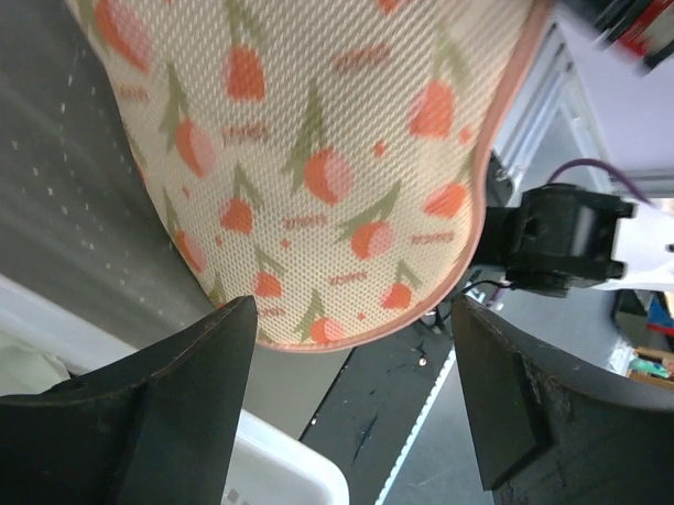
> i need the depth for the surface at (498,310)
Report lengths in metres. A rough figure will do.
Close to 0.50 meters.
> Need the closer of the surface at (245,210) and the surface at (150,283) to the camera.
The surface at (245,210) is the nearer one.
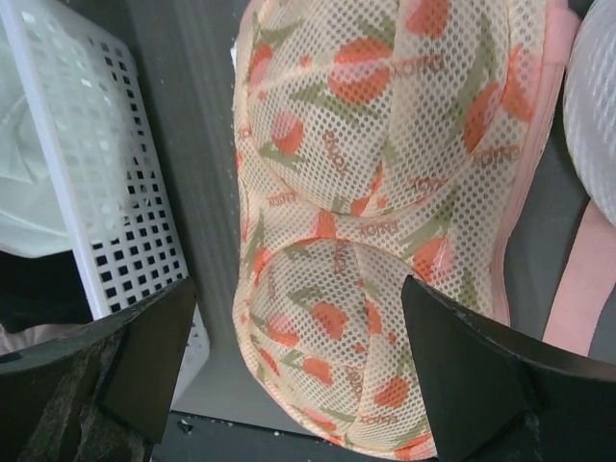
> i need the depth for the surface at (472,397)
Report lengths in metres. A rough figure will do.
Close to 0.09 meters.
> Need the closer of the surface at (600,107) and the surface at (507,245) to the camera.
The surface at (600,107) is the nearer one.
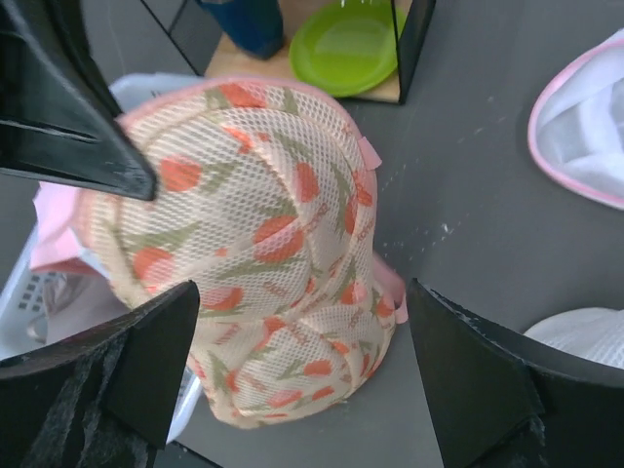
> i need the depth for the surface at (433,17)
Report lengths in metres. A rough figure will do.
Close to 0.49 meters.
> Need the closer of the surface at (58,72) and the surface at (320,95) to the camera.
The surface at (58,72) is the nearer one.
